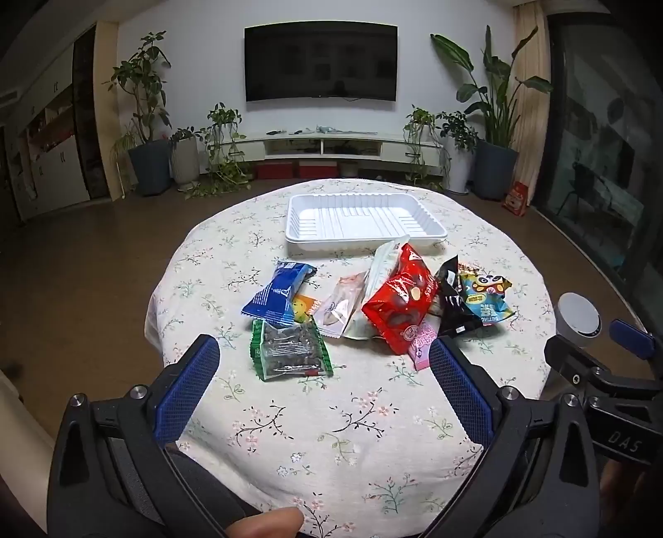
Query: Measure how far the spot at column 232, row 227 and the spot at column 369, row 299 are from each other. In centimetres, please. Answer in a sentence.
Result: The spot at column 369, row 299 lies at a distance from the spot at column 232, row 227 of about 35.4 centimetres.
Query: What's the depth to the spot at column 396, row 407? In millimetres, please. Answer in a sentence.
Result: The spot at column 396, row 407 appears at a camera distance of 226 millimetres.
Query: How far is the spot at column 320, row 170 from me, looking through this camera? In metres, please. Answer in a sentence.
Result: The depth of the spot at column 320, row 170 is 2.108 metres.
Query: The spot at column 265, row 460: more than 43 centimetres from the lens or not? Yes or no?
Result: No
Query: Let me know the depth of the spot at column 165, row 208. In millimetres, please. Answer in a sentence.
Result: From the viewpoint of this photo, the spot at column 165, row 208 is 1780 millimetres away.
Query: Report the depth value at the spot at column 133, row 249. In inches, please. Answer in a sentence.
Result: Looking through the camera, the spot at column 133, row 249 is about 52.6 inches away.
